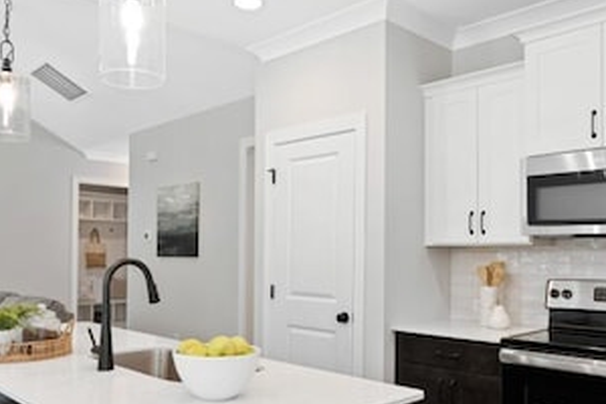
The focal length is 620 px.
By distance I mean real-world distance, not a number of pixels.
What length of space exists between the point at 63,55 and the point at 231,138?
69.1 inches

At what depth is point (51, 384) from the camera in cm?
188

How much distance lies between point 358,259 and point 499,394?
1022 millimetres

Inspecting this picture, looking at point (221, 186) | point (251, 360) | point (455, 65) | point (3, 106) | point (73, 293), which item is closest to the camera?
point (251, 360)

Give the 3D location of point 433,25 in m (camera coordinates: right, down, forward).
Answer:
(0.77, -1.03, 3.74)

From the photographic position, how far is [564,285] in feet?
10.7

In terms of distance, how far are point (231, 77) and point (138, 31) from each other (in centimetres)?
366

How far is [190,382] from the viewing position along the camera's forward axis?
66.0 inches

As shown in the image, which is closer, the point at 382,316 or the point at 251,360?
the point at 251,360

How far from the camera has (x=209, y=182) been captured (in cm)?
621

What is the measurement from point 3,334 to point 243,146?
3.76 m

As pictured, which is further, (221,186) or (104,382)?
(221,186)

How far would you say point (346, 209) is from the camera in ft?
11.7

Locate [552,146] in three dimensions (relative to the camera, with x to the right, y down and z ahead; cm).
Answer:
(124, -27, 311)

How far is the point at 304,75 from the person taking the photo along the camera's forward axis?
3.91 meters

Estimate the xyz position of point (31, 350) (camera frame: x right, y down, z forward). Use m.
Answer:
(-1.02, 0.56, 2.30)

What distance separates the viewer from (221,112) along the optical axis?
6.15 meters

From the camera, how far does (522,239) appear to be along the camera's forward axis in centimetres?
326

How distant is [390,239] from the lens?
342cm

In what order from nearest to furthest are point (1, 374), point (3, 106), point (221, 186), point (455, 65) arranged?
1. point (1, 374)
2. point (3, 106)
3. point (455, 65)
4. point (221, 186)

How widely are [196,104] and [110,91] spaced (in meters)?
0.99

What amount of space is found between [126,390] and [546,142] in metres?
2.34
